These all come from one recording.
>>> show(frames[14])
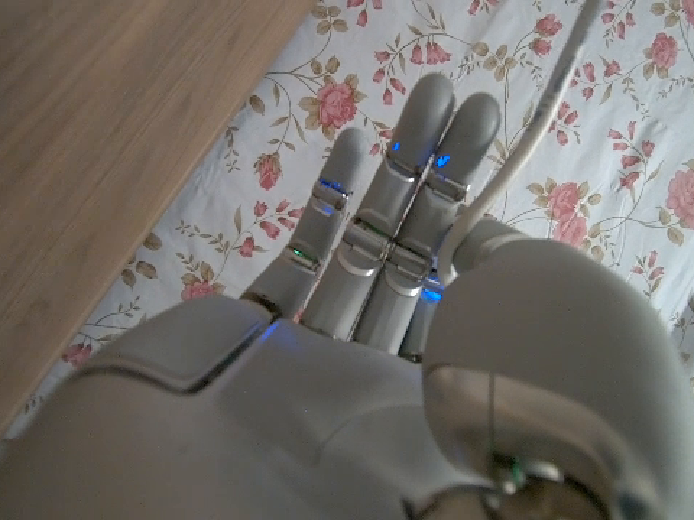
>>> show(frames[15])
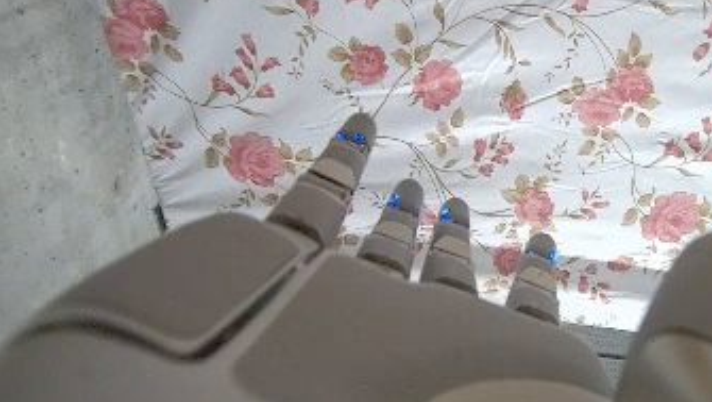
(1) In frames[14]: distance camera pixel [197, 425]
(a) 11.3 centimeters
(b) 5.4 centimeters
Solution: b
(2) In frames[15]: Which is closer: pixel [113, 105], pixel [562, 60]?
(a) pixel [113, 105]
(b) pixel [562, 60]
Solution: b
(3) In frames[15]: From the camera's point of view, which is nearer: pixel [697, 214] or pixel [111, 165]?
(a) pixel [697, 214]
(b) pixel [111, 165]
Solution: a
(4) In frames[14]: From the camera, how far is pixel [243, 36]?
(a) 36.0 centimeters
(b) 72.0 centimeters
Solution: a
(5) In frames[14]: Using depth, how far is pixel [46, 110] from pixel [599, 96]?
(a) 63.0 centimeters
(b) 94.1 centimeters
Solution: a
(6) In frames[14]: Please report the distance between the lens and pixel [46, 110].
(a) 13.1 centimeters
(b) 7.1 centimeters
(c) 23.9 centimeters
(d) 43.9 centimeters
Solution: c
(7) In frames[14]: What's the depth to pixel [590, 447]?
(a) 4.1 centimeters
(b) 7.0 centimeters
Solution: a
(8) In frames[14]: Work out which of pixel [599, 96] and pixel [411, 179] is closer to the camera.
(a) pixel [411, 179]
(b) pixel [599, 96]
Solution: a
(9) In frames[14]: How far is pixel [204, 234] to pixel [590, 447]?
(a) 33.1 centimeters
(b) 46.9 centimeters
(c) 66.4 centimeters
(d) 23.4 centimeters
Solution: b
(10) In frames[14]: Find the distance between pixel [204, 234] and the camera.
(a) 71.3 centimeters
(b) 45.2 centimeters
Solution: b
